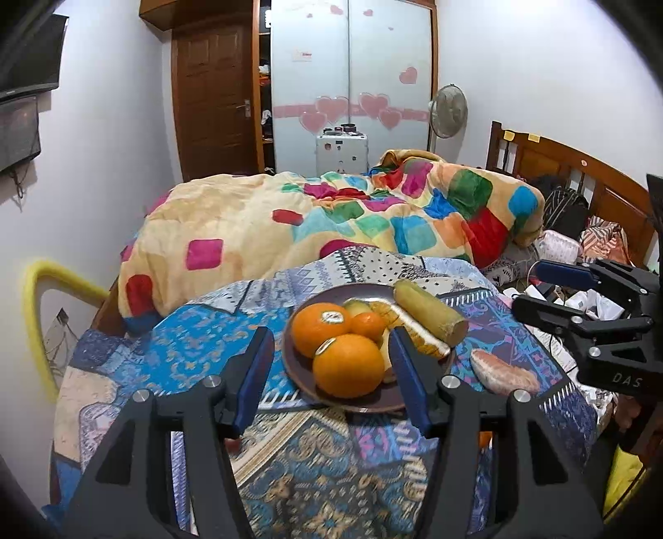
To pick up the larger orange at column 348, row 365, how wide is it across? Use a full sentence.
=> To fit around the larger orange at column 348, row 365, the fingers should spread 2.4 in.
distance camera the larger orange at column 348, row 365
Use a full sentence.
=> Along the camera's viewing axis, the larger orange at column 348, row 365 is 7.7 in out.
Compare the depth of the small orange at column 318, row 322 and the cloth at column 217, row 231; which is closer to the camera? Use a full sentence.
=> From the camera's viewpoint, the closer of the small orange at column 318, row 322 and the cloth at column 217, row 231 is the small orange.
What's the z-distance of the dark plate from the camera? Use a full sentence.
=> Along the camera's viewing axis, the dark plate is 8.5 in out.
